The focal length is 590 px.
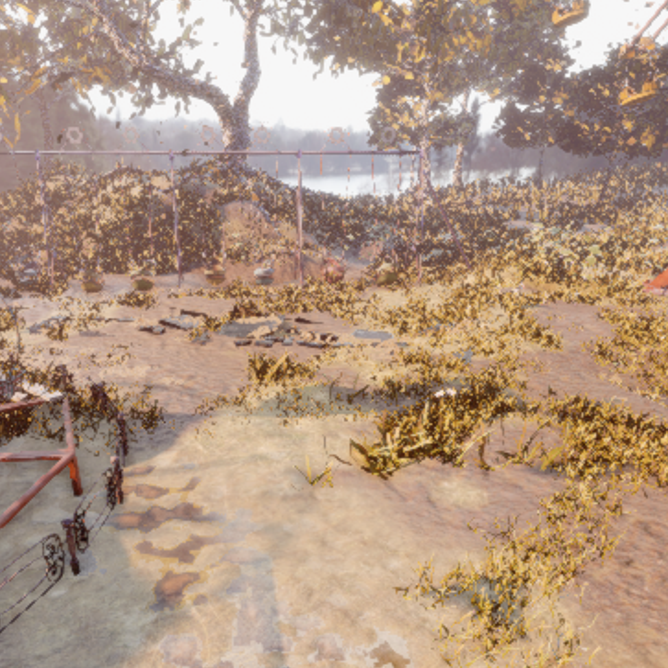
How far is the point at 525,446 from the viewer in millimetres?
12009

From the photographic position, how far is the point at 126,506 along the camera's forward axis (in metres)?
10.00

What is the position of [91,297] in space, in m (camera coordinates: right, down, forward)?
(-11.83, -1.65, 28.17)

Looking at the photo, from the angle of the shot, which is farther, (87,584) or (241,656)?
(87,584)

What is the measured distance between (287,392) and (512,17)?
5256 cm

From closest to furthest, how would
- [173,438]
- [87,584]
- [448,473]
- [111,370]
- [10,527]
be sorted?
[87,584]
[10,527]
[448,473]
[173,438]
[111,370]

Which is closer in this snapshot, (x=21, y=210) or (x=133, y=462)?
(x=133, y=462)

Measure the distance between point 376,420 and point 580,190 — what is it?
51.2 meters

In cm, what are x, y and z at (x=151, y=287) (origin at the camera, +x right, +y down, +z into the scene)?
(-896, -207, 2865)

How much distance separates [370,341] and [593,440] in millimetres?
9791

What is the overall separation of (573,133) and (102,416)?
4661 cm

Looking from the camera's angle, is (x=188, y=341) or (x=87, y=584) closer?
(x=87, y=584)

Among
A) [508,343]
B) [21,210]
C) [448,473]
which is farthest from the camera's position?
[21,210]

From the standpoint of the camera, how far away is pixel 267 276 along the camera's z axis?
104 ft

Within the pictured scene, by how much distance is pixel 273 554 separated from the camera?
883cm

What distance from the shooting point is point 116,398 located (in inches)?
546

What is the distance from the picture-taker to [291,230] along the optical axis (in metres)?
37.4

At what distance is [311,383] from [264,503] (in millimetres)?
6087

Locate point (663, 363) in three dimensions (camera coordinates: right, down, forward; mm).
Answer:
(9834, 1071, 18812)

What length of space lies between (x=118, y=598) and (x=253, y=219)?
105 ft

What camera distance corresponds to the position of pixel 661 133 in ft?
163

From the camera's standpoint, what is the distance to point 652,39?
3247 centimetres

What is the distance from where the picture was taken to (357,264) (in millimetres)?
39052
